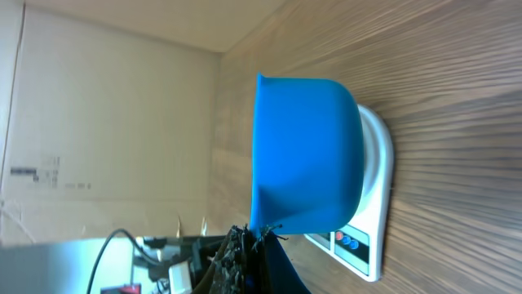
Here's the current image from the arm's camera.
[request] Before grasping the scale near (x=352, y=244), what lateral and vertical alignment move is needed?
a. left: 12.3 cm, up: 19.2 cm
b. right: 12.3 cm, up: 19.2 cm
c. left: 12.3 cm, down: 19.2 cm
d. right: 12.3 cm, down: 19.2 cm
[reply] d
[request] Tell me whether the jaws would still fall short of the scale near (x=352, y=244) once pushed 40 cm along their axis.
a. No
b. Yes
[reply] a
